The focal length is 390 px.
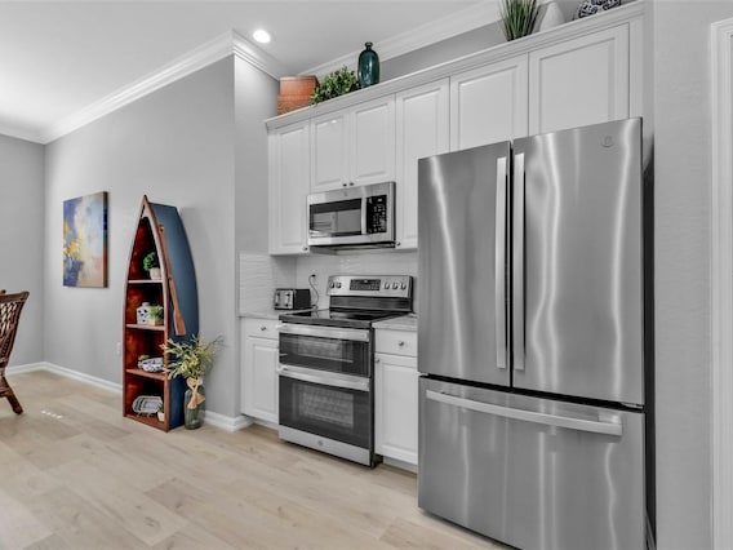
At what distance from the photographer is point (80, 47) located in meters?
3.05

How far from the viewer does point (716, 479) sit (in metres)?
1.30

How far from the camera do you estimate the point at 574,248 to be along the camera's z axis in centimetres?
150

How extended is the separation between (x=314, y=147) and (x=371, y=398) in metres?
1.88

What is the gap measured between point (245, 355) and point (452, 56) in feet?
8.52

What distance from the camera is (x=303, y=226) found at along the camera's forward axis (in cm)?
307

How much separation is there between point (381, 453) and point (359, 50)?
2.87 meters

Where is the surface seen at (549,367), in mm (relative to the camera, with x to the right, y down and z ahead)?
(727, 368, 1557)

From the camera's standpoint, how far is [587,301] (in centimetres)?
148

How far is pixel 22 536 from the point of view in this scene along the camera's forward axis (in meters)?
1.75

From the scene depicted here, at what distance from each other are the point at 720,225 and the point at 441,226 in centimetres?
99

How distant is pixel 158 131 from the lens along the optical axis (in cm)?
353

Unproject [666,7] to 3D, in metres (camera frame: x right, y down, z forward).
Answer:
(1.07, -0.95, 1.38)

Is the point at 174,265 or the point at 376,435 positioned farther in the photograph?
the point at 174,265

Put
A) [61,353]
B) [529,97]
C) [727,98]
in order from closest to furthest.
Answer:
1. [727,98]
2. [529,97]
3. [61,353]

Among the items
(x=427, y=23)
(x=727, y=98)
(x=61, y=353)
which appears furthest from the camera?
(x=61, y=353)

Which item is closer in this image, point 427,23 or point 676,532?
point 676,532

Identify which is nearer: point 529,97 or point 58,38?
point 529,97

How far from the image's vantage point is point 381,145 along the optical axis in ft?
8.86

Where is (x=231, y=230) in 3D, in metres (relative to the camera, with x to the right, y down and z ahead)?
(-1.02, -0.34, 2.98)

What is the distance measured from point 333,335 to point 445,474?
102cm

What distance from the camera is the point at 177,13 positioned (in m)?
2.67

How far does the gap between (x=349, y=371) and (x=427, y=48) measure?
7.51ft
